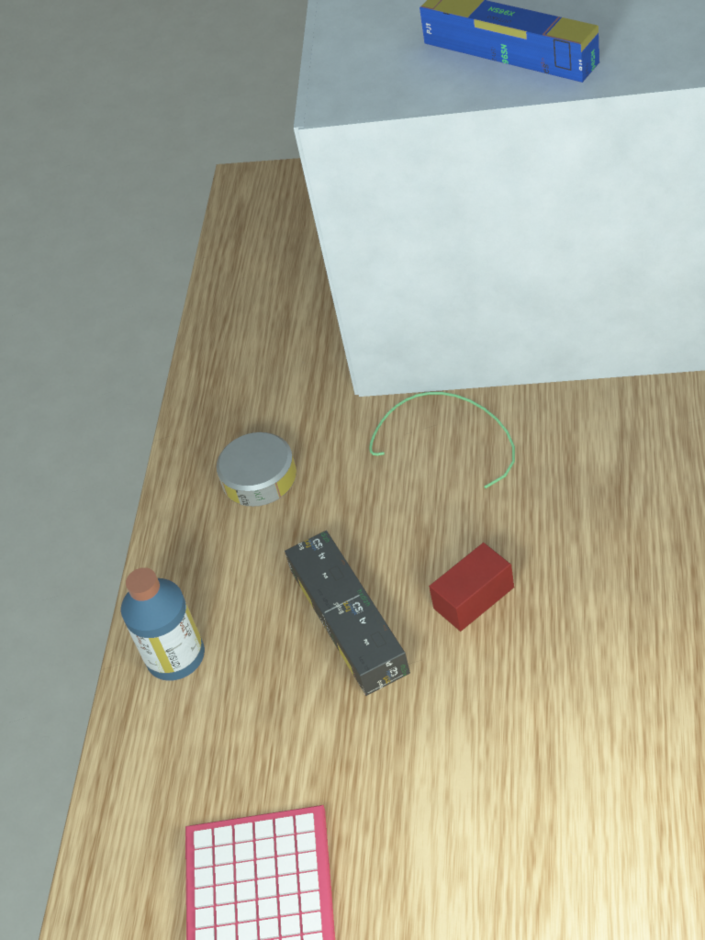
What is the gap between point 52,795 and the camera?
7.609 ft

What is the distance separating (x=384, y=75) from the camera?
143.4 cm

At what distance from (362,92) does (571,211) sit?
0.789ft

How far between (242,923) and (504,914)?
0.229 m

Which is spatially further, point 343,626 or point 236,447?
point 236,447

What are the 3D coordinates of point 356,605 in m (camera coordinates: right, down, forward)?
(0.004, 0.135, 1.446)

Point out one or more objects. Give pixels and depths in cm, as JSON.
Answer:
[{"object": "bottle", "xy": [162, 625], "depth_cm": 140.1}, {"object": "box", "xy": [347, 613], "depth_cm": 144.1}]

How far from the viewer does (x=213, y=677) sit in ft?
4.802

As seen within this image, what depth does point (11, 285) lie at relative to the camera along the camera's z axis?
315.6cm

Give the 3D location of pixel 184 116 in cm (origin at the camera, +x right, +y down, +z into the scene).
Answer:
(-40.1, -84.2, 346.3)

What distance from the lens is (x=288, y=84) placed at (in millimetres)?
3477

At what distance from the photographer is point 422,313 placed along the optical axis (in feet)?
5.175

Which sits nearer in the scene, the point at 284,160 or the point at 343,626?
the point at 343,626

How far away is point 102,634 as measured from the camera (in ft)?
8.232

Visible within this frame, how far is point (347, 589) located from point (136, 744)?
257 mm

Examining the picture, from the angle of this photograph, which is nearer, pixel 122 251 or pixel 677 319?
pixel 677 319

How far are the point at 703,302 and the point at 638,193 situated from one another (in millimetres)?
170

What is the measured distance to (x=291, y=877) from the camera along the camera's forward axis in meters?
1.293
